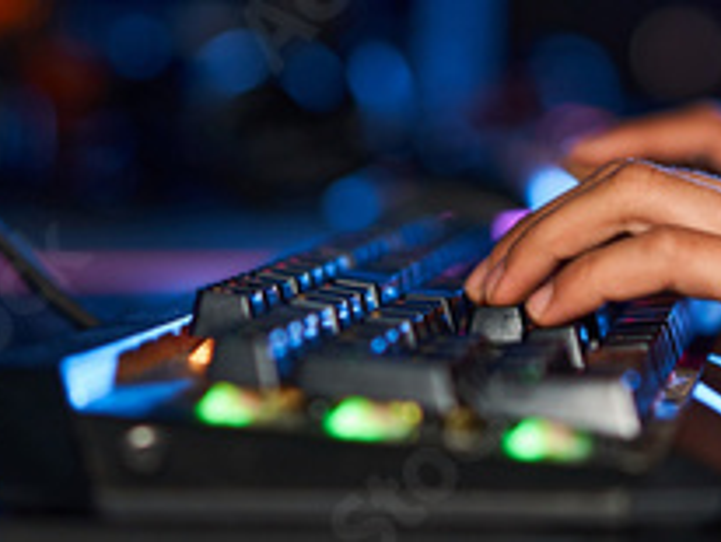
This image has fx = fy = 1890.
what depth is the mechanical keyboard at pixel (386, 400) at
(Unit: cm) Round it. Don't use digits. forty-five centimetres
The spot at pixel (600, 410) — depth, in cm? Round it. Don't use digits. forty-four centimetres
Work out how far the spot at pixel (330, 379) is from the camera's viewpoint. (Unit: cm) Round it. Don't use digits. forty-six centimetres
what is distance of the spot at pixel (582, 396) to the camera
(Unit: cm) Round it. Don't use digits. forty-four centimetres
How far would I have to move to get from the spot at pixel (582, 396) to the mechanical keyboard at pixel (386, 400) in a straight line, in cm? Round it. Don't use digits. five centimetres
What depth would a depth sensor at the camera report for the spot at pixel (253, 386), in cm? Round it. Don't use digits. forty-seven centimetres
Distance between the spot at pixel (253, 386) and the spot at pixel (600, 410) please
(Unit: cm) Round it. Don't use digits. nine centimetres
